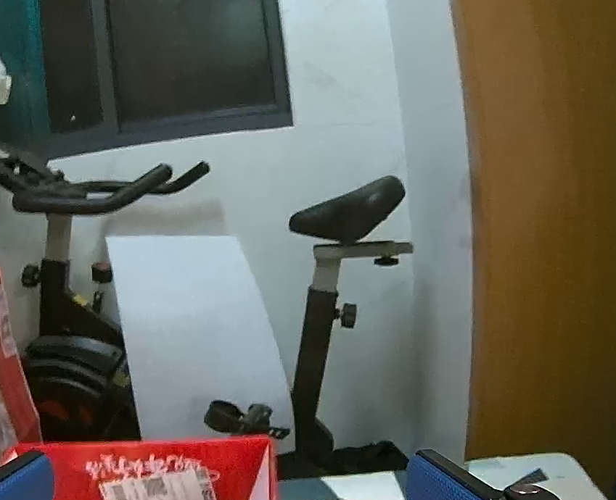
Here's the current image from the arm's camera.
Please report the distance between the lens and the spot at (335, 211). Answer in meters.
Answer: About 1.063 meters.
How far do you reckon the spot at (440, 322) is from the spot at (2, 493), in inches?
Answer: It comes to 43.3 inches.
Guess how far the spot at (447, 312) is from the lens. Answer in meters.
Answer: Depth: 1.072 meters.
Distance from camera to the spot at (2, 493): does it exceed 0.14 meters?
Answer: no
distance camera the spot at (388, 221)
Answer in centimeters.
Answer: It's roughly 135.3 centimeters from the lens.
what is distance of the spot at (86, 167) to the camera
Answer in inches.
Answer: It's about 54.2 inches away.
